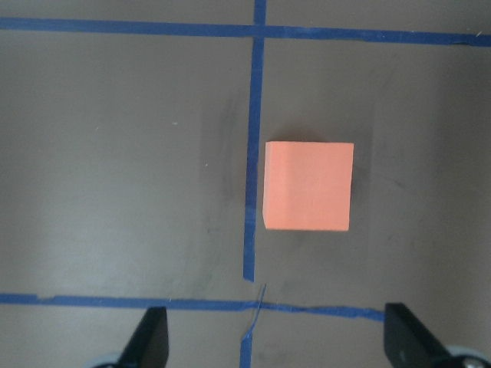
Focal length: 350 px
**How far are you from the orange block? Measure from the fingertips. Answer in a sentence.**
The separation between the fingertips and the orange block measures 10.9 centimetres.

